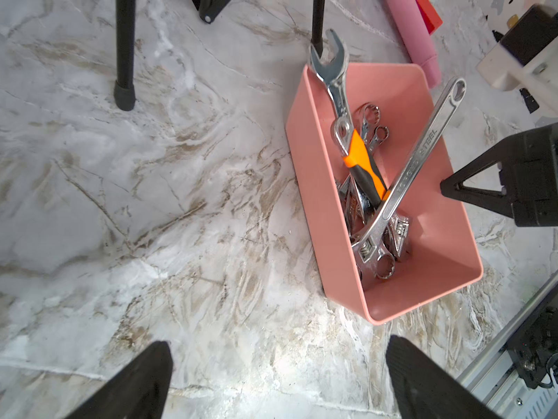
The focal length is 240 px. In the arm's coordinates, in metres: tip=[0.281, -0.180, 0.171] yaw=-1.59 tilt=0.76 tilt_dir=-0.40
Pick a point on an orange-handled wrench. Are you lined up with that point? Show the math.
Orange-handled wrench: at (361, 160)
Where the gripper would land if lowered straight down: (230, 305)
Error right in the image ~ 0.109 m
Error up in the image ~ 0.129 m
Image right, in the arm's axes = (cos(yaw), sin(yaw)) = (cos(-1.59), sin(-1.59)) = (-0.019, -1.000)
Image up, in the arm's axes = (-sin(yaw), cos(yaw)) = (1.000, -0.019)
Move = error right * image right + error up * image up = 0.109 * (-0.019, -1.000) + 0.129 * (1.000, -0.019) = (0.127, -0.111) m
Goal = tip + move = (0.281, -0.180) + (0.127, -0.111) = (0.408, -0.291) m
Distance to move = sqrt(0.127**2 + (-0.111)**2) = 0.169 m
Lined up (within 0.02 m)? 0.169 >= 0.02, so no
